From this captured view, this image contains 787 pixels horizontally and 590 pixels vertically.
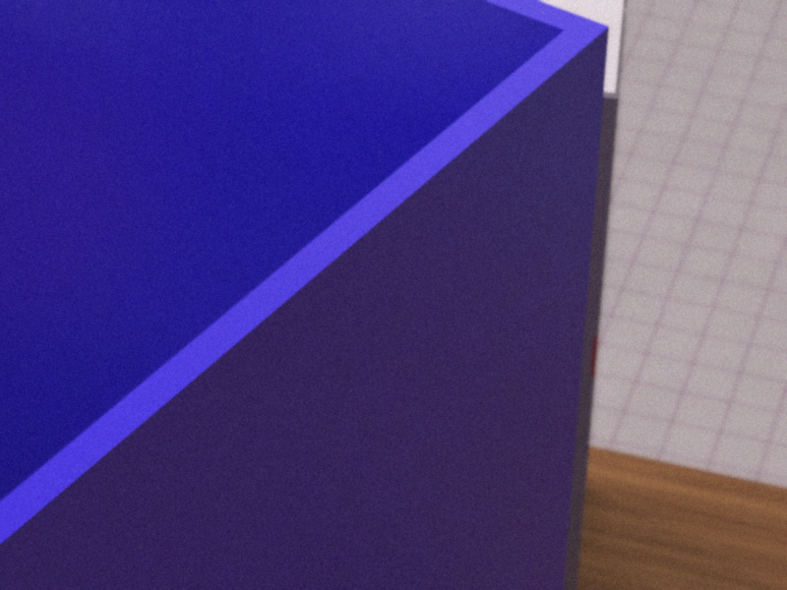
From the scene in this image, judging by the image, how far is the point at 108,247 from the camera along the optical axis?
1.902 ft

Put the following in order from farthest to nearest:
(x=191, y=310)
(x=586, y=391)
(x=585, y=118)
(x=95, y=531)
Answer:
(x=586, y=391)
(x=191, y=310)
(x=585, y=118)
(x=95, y=531)

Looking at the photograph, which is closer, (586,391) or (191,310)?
(191,310)

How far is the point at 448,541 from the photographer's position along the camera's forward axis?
50.6cm

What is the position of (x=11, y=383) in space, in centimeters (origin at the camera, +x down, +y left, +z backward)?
(1.9, 8.2, -62.2)

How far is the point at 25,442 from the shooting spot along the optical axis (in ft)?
2.07

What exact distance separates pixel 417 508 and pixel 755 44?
1.98 metres

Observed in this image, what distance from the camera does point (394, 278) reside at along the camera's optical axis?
450mm

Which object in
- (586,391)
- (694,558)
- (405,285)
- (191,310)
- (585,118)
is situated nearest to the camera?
(405,285)

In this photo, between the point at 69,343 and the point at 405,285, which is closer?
the point at 405,285

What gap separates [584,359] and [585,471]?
0.03 m

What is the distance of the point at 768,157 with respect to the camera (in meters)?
2.30

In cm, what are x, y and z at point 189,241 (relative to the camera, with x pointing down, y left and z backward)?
(-1.0, 4.0, -56.5)

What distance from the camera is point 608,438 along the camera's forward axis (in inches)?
79.69

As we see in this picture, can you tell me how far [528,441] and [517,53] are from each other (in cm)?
7.3

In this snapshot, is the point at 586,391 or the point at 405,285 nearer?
the point at 405,285

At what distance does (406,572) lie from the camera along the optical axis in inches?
19.51

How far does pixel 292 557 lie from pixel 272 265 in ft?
0.36

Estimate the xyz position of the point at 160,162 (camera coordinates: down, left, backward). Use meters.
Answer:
(-0.025, 0.045, -0.558)

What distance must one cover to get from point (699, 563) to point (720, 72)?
1721 millimetres

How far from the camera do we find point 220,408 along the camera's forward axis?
0.42 metres

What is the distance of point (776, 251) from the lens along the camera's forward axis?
2202mm

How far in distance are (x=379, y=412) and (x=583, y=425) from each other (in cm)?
17.7
